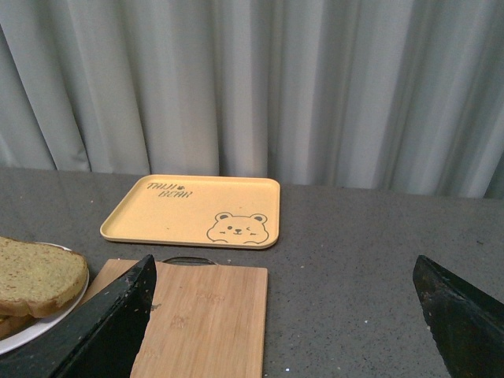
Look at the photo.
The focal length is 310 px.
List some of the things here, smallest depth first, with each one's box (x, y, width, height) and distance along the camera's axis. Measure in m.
bread slice: [0, 237, 88, 81], 0.372 m
wooden cutting board: [83, 260, 185, 118], 0.373 m
yellow bear tray: [100, 175, 180, 74], 0.607 m
gray curtain: [0, 0, 504, 198], 0.623 m

